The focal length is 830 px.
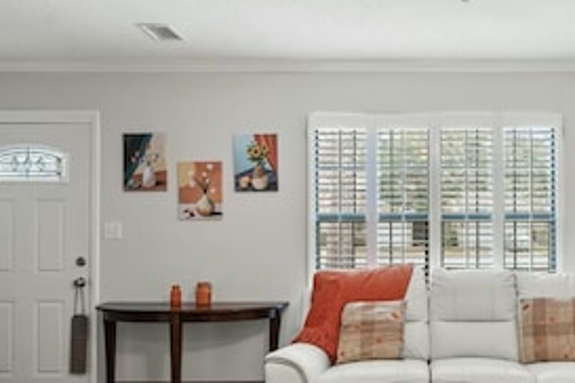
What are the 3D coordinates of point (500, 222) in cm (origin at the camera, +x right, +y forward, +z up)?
(145, 551, -21)

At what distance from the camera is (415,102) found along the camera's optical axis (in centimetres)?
571

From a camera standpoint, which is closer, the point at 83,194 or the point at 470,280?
the point at 470,280

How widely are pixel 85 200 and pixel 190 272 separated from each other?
0.87 meters

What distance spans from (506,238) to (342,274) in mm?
1205

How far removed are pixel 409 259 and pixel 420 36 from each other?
60.2 inches

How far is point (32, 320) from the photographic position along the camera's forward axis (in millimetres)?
5946

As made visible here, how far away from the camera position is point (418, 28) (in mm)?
4742

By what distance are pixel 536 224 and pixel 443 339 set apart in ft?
3.93

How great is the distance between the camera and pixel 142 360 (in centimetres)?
583

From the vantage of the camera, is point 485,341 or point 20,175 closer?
point 485,341

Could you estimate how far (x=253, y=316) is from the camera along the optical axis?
5.32 m

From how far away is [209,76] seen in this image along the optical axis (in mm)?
5914

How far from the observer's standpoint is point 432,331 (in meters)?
4.92

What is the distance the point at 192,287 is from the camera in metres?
5.84

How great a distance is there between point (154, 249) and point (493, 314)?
7.86ft

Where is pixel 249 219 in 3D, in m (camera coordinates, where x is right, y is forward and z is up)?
(-0.25, 5.80, -0.20)

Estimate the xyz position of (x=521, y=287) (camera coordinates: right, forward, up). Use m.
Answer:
(1.44, 4.95, -0.59)

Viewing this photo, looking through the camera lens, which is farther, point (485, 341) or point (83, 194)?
point (83, 194)

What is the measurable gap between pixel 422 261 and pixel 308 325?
39.2 inches

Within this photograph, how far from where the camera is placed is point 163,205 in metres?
5.91
